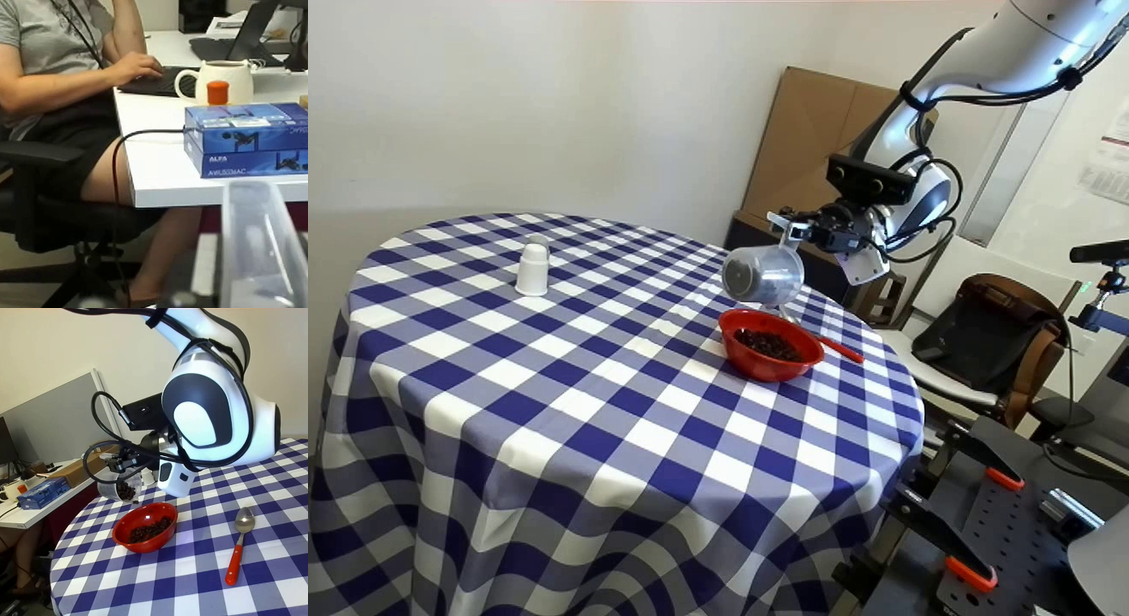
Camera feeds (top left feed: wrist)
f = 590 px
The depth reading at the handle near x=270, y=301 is fifteen centimetres.
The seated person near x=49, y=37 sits one hundred thirty-six centimetres from the camera.
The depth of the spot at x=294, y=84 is one hundred thirty-one centimetres.
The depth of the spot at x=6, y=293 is one hundred eighty-two centimetres.
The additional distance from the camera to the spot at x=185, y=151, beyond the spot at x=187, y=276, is eighty-two centimetres.
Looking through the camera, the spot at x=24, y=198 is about one hundred thirty-five centimetres away.
